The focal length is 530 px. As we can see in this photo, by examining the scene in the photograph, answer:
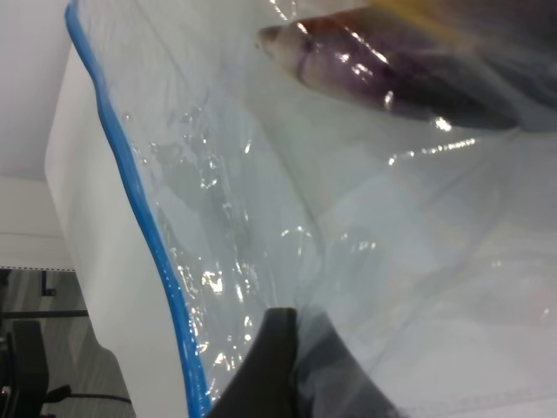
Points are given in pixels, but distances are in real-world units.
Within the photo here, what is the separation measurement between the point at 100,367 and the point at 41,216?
787 mm

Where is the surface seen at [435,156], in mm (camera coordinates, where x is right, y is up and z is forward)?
(61, 21, 208)

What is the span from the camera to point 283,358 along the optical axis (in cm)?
9.3

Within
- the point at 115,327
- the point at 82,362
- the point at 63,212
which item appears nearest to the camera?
the point at 115,327

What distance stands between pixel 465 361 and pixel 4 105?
0.736 m

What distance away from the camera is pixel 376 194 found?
0.225 metres

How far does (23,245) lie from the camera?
1.392 m

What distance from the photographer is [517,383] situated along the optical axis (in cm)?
16.7

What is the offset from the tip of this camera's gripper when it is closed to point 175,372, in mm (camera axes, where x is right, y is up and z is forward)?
(-69, -73, 218)

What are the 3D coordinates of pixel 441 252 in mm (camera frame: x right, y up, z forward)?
(60, -16, 200)

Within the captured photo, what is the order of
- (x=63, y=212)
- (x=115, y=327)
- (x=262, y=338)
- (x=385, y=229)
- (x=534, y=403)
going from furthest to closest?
1. (x=63, y=212)
2. (x=115, y=327)
3. (x=385, y=229)
4. (x=534, y=403)
5. (x=262, y=338)

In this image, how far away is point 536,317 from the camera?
6.58 inches

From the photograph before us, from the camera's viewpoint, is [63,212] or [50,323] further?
[50,323]

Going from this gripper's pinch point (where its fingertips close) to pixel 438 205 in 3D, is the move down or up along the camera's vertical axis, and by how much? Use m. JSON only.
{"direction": "up", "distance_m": 0.031}

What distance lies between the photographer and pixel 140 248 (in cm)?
40.2

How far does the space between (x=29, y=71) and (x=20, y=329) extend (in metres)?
0.347

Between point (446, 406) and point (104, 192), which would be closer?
point (446, 406)

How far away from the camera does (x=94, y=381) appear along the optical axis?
1915mm

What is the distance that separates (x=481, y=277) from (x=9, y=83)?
691 millimetres

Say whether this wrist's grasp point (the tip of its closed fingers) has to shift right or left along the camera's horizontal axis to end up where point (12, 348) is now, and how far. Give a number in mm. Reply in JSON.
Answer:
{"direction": "left", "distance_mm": 250}

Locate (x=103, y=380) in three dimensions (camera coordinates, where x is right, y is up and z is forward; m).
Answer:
(-0.613, -0.589, 1.851)

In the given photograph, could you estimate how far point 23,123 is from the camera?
2.568 ft

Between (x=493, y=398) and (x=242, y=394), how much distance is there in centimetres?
12.2

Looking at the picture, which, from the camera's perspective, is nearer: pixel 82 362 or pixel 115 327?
pixel 115 327

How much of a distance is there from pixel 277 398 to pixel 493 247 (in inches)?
5.05

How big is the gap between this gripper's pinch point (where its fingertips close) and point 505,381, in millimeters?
89

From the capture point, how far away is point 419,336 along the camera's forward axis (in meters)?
0.198
